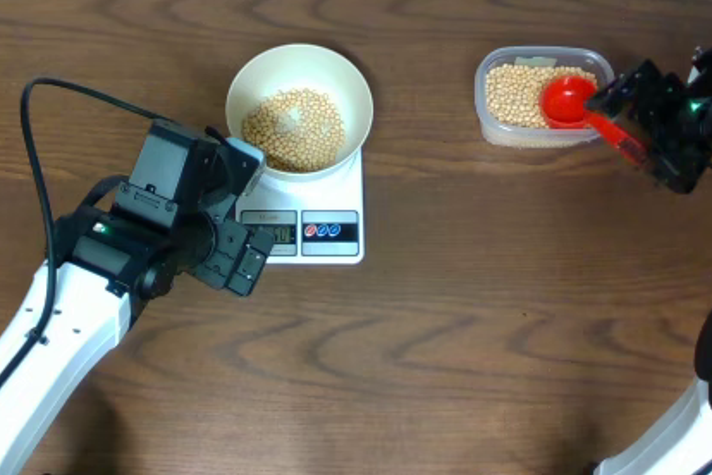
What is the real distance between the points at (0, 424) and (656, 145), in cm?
68.3
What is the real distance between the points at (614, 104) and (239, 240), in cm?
42.4
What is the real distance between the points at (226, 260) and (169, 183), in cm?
14.2
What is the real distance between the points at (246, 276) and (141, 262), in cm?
20.3
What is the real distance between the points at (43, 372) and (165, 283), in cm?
13.0
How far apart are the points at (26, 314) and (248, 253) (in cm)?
26.4
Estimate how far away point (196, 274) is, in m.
0.72
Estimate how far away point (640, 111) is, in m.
0.79
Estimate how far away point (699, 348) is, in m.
0.55
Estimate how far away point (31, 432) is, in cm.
47.1
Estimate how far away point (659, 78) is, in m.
0.80
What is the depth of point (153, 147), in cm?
58.4
